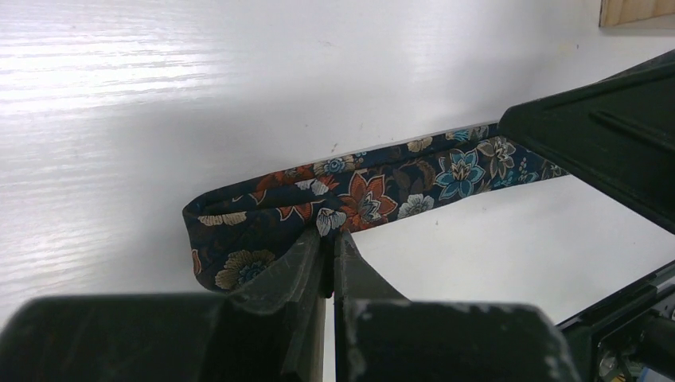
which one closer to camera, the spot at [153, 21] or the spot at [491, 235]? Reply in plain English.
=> The spot at [153, 21] is closer to the camera.
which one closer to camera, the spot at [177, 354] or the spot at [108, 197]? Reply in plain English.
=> The spot at [177, 354] is closer to the camera.
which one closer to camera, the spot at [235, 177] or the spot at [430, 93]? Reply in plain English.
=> The spot at [235, 177] is closer to the camera.
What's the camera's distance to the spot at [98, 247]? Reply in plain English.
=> Looks like 14.0 centimetres.
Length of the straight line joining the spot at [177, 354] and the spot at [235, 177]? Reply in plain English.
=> They're about 13.6 centimetres apart.
